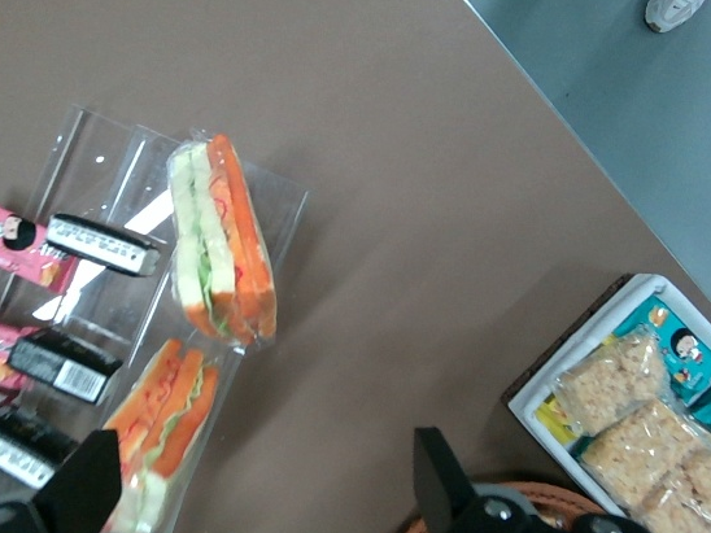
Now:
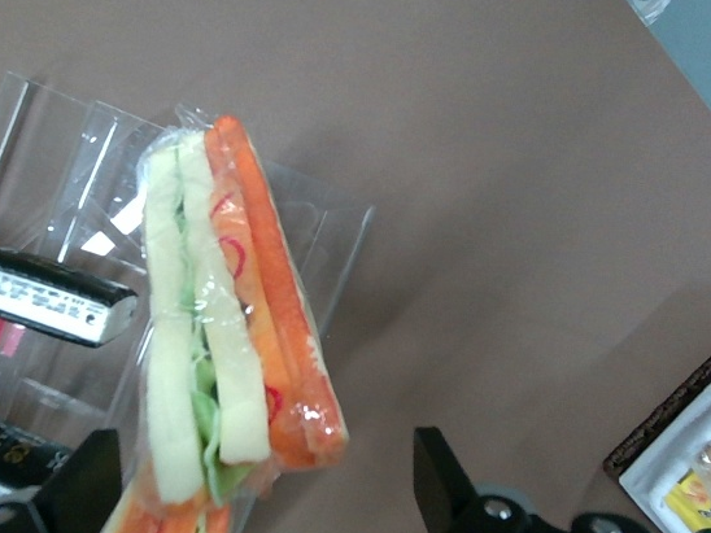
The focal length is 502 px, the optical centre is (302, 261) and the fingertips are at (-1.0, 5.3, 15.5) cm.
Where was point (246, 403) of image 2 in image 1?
[226, 269]
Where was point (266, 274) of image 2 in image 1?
[238, 216]
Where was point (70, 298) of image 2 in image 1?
[122, 244]
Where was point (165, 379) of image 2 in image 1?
[185, 261]
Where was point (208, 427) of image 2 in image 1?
[205, 279]
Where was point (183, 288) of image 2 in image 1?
[193, 223]
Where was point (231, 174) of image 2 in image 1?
[221, 166]
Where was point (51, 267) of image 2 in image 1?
[110, 226]
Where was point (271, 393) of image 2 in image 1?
[237, 268]
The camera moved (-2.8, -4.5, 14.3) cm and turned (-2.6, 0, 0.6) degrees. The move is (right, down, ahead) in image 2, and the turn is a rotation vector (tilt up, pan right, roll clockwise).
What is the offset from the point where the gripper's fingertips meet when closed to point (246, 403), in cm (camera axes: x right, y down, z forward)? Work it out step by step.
Same point in image 1: (226, 269)
Lens distortion: small
Without the rotation = (226, 269) rotated by (2.6, 0, -0.6) degrees = (226, 247)
Parallax in y = 247 − 403 = -156 px
Pixels from centre = 247 − 261 = -14 px
Depth = (focal length × move down − pixels from centre × move ahead) / parallax = (502 × (-4.5) − (-14) × 14.3) / (-156) = (-2259 − (-200.2)) / (-156) = -2058.8 / (-156) = 13.2 cm
Right of the camera = (x − centre x) × depth / focal length = (246 − 302) × 13.2 / 502 = -1.5 cm
Down from the camera = (y − centre y) × depth / focal length = (403 − 261) × 13.2 / 502 = 3.7 cm
From the fingertips = (right, down, depth) − fingertips = (-1.5, 3.7, 13.2) − (-1.0, 5.3, 15.5) = (-0.5, -1.6, -2.3) cm
Between the fingers? no
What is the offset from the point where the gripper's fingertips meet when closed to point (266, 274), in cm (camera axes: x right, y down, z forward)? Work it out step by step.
Same point in image 1: (238, 216)
Lens distortion: small
Without the rotation = (238, 216) rotated by (2.6, 0, -0.6) degrees = (237, 194)
Parallax in y = 194 − 274 = -80 px
Pixels from centre = 194 − 261 = -67 px
Depth = (focal length × move down − pixels from centre × move ahead) / parallax = (502 × (-4.5) − (-67) × 14.3) / (-80) = (-2259 − (-958.1)) / (-80) = -1300.9 / (-80) = 16.3 cm
Right of the camera = (x − centre x) × depth / focal length = (266 − 302) × 16.3 / 502 = -1.2 cm
Down from the camera = (y − centre y) × depth / focal length = (274 − 261) × 16.3 / 502 = 0.4 cm
From the fingertips = (right, down, depth) − fingertips = (-1.2, 0.4, 16.3) − (-1.0, 5.3, 15.5) = (-0.2, -4.9, 0.8) cm
Between the fingers? no
